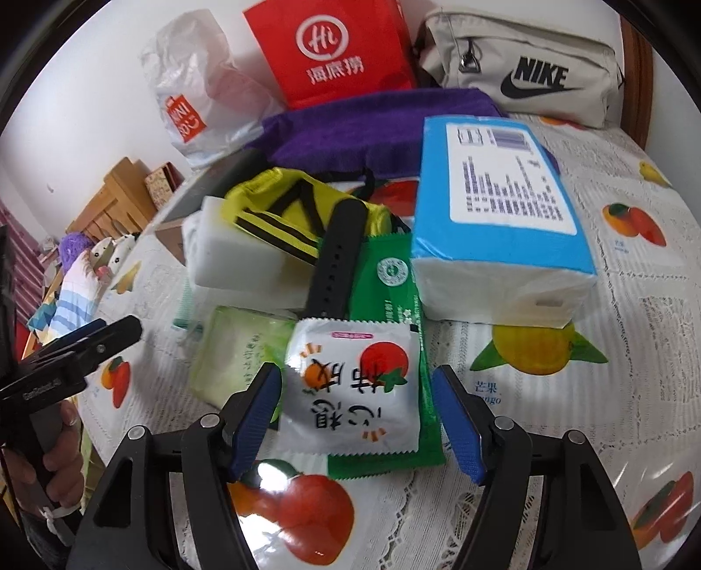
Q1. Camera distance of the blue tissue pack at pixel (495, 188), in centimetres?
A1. 11.6 cm

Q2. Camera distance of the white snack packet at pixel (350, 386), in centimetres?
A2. 11.2 cm

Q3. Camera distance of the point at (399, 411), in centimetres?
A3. 10.8 cm

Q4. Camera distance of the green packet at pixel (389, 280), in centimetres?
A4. 14.0 cm

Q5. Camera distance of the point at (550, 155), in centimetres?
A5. 18.8 cm

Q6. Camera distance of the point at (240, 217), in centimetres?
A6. 13.5 cm

